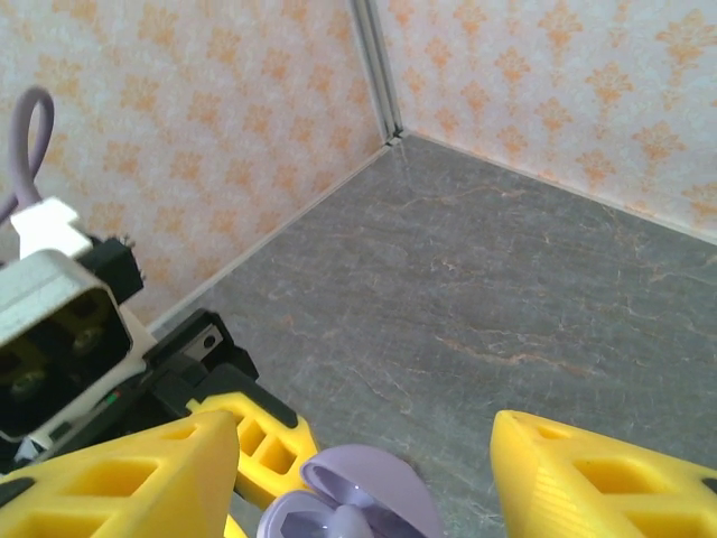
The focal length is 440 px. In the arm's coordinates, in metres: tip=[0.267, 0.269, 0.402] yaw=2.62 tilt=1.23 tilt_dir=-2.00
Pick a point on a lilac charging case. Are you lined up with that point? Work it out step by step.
Lilac charging case: at (366, 488)
Spot straight below the gripper: (408, 498)
Gap right in the image ≈ -0.010 m
Gap up in the image ≈ 0.002 m
Image right, in the arm's axes = (cos(yaw), sin(yaw)) = (cos(2.62), sin(2.62)) = (-0.867, 0.498)
Image up, in the arm's axes = (-sin(yaw), cos(yaw)) = (-0.498, -0.867)
Move = gap right × image right + gap up × image up = -0.010 × (-0.867, 0.498) + 0.002 × (-0.498, -0.867) = (0.008, -0.007) m
New position = tip + move = (0.267, 0.269) + (0.008, -0.007) = (0.275, 0.262) m
Length of the move = √(0.008² + (-0.007)²) = 0.011 m
Lined up (within 0.02 m)? 0.011 < 0.02, so yes
